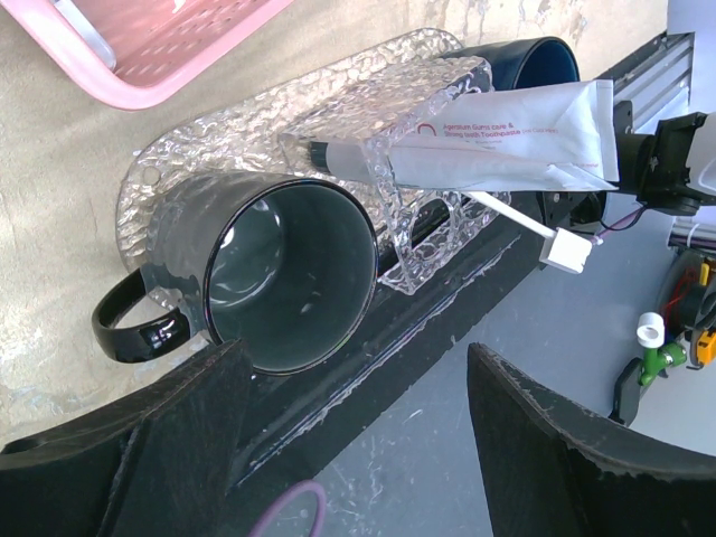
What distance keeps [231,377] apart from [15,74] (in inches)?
6.96

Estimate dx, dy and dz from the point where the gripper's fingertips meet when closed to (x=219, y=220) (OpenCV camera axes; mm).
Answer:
(-54, -44, 43)

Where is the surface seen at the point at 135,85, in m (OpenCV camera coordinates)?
(-0.076, -0.063, 0.170)

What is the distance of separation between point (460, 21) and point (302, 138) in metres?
0.17

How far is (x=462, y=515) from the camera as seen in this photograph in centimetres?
53.1

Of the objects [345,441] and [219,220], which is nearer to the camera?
[219,220]

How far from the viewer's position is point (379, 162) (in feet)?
0.78

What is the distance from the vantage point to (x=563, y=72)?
322 millimetres

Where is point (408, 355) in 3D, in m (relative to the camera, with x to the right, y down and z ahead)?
(0.044, 0.073, 0.407)

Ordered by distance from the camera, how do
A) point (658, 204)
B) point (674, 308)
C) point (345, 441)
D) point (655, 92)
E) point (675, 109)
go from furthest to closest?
point (674, 308)
point (675, 109)
point (655, 92)
point (658, 204)
point (345, 441)

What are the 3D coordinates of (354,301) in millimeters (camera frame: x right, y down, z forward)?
(-2, 17, 248)

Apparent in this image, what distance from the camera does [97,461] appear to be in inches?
2.74

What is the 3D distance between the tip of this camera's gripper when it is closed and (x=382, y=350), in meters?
0.24

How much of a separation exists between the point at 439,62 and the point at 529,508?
0.27 m

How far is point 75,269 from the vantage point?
0.24 metres

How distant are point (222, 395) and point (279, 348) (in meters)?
0.12

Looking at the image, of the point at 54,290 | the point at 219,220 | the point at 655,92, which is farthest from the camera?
the point at 655,92

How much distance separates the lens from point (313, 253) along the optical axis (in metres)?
0.27

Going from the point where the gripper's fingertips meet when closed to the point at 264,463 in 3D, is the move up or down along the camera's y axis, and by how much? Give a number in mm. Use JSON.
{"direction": "down", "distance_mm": 110}

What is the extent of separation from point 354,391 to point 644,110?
1.728 feet

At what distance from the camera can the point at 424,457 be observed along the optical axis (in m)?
0.46

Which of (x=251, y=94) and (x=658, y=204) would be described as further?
(x=658, y=204)

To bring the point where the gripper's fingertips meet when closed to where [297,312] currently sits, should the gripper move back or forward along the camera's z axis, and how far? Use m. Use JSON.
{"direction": "forward", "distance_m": 0.118}

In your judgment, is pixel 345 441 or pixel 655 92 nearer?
pixel 345 441

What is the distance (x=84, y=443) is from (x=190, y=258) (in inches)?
5.07

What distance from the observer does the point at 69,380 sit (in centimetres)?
25.2

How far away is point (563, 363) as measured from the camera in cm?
61.0
